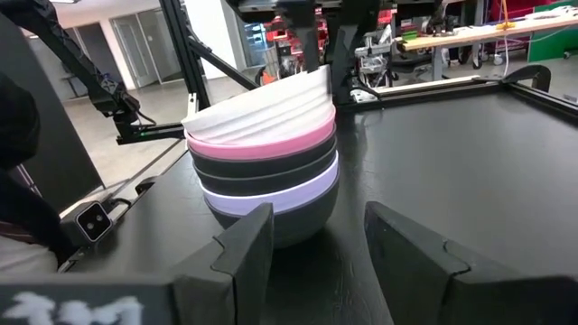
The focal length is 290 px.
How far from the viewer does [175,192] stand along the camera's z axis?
51.1 cm

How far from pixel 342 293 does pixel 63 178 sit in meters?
2.762

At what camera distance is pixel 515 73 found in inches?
25.53

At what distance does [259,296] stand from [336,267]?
22.9cm

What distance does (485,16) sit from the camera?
10.714ft

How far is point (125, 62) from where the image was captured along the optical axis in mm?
5001

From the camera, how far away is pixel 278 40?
2.260 meters

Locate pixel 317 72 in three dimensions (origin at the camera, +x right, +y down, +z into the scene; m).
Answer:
(0.021, -0.069, 0.224)

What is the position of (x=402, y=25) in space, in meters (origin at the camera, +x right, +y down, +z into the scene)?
(1.073, -1.317, 2.786)

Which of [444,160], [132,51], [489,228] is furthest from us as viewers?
[132,51]

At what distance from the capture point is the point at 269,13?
0.973 feet

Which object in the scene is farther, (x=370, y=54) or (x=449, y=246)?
(x=370, y=54)

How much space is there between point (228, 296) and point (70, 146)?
9.773ft

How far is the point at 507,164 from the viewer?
39.0cm

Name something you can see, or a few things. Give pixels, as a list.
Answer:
- white bowl [257, 113]
- lavender bowl [271, 194]
- pink bowl [262, 148]

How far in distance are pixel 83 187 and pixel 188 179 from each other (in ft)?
8.216

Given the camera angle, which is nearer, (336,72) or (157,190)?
(336,72)

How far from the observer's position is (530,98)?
576mm
